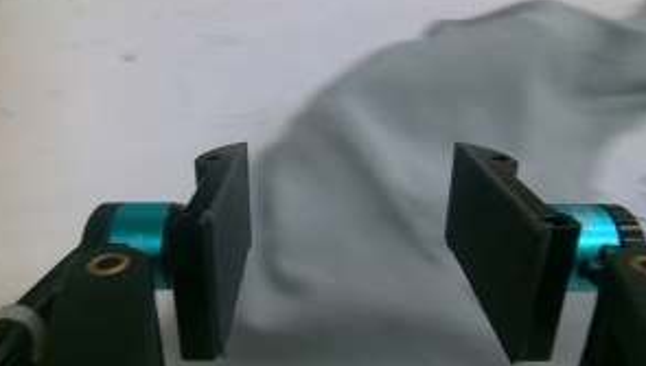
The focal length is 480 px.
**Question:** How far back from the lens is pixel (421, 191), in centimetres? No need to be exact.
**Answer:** approx. 20 cm

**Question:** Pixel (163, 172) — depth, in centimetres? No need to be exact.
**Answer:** approx. 19 cm

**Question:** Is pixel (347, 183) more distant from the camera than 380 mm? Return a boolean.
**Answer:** false

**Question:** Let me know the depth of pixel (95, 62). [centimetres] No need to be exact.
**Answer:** approx. 23 cm

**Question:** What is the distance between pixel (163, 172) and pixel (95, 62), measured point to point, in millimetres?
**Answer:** approx. 77 mm

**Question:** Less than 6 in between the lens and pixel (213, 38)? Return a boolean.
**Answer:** false

